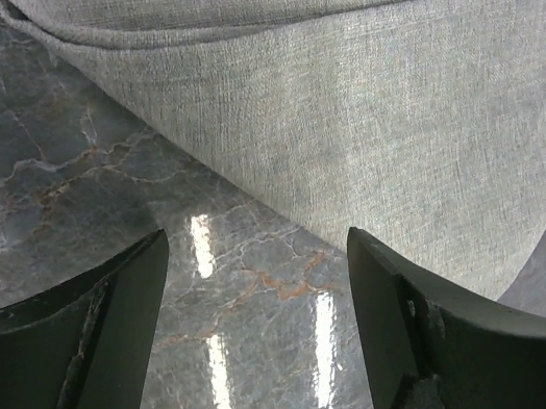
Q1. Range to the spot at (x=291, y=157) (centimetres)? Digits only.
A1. 16.4

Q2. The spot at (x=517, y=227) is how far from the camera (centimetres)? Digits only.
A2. 23.3

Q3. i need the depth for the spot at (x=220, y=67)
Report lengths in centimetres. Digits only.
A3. 13.5

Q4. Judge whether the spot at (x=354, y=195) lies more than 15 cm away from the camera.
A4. yep

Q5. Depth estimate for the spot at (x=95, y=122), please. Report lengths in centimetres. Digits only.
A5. 13.2

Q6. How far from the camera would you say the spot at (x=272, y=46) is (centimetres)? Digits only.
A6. 14.6

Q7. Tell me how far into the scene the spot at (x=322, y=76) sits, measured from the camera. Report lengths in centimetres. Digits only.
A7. 16.4

